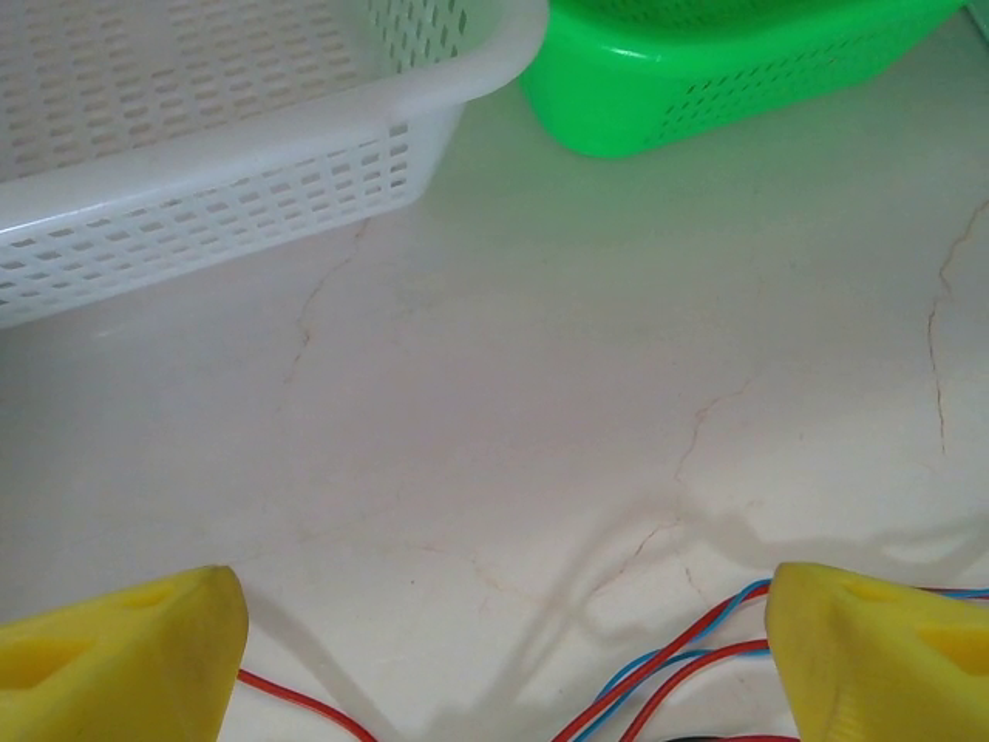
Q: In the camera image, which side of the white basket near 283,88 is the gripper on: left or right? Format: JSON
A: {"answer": "right"}
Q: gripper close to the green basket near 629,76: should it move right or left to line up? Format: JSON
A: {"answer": "right"}
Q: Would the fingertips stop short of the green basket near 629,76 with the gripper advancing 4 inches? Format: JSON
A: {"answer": true}
